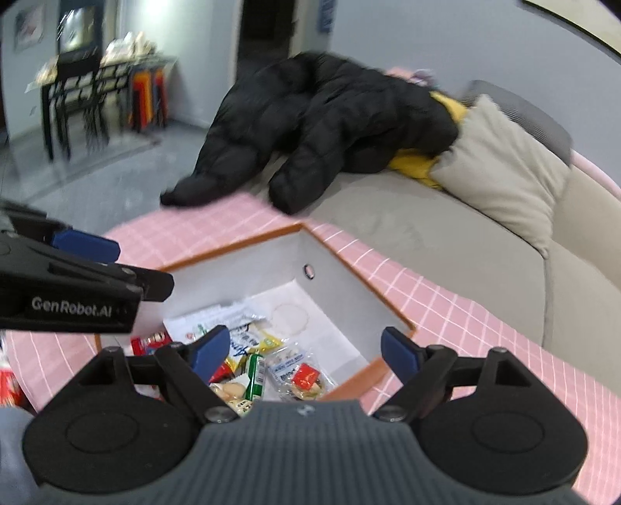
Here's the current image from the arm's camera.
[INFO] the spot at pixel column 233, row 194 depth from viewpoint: 24 inches
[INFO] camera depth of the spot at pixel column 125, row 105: 74 inches
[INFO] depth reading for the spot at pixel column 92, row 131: 76 inches
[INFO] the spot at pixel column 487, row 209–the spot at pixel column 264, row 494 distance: 33 inches
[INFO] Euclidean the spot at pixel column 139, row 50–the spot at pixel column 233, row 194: 98 inches
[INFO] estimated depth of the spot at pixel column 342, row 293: 14 inches
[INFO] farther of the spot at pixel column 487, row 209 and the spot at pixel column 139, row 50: The spot at pixel column 139, row 50
